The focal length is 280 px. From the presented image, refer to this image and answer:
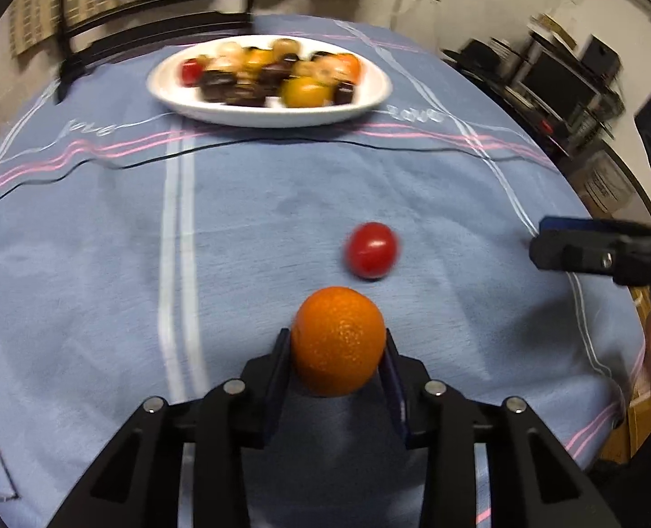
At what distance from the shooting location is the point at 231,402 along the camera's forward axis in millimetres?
69

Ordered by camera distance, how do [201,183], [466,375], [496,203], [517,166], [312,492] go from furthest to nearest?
[517,166] → [496,203] → [201,183] → [466,375] → [312,492]

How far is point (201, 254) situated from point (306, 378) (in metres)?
0.094

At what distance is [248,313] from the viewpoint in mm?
135

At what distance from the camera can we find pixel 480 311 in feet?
0.523

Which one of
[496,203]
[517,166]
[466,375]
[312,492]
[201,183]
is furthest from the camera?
[517,166]

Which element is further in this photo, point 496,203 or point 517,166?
point 517,166

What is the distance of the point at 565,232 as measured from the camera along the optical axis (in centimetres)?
8.8

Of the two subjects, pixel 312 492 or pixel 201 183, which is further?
pixel 201 183

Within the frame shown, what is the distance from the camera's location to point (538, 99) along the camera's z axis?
91.2 cm

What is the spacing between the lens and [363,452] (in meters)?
0.106

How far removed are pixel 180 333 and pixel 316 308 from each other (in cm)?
7.2

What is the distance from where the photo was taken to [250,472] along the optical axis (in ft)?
0.306

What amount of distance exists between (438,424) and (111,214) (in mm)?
209

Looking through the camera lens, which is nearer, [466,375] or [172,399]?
[172,399]

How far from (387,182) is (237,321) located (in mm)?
152

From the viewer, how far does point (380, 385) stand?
126 mm

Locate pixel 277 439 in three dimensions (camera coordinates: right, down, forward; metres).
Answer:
(-0.022, 0.078, 0.104)

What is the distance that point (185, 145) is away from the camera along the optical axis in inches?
7.46

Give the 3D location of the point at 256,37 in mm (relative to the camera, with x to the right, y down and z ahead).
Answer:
(-100, -320, 284)

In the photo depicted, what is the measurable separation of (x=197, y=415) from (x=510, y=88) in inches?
55.52

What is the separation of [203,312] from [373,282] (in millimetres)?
95

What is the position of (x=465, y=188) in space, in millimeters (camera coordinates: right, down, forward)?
(128, -70, 225)
